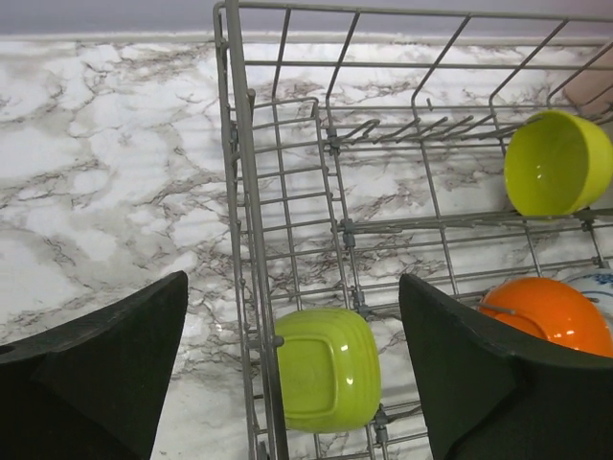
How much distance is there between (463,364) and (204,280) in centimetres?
33.9

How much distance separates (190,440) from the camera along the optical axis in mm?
347

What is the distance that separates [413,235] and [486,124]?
0.189 metres

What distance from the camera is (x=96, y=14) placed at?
1.443ft

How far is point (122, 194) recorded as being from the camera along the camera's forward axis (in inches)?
15.95

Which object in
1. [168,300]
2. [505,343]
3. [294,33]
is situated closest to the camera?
[505,343]

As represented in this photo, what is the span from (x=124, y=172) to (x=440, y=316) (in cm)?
40.4

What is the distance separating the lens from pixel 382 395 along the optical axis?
38.9 cm

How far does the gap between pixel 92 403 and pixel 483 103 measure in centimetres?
58.3

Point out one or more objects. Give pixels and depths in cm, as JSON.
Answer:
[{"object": "lime green bowl", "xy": [326, 369], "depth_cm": 27.8}]

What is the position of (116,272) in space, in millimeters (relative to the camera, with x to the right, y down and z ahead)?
(-197, 39, 380)

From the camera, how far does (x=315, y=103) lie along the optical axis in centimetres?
47.8

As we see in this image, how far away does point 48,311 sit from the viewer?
35.9cm

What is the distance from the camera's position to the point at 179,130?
43.9 centimetres

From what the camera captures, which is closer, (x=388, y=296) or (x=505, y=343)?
(x=505, y=343)

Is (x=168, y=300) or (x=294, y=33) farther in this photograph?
(x=294, y=33)

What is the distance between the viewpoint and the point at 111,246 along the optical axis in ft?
1.270

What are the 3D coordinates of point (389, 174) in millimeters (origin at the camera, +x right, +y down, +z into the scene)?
(100, -75, 470)
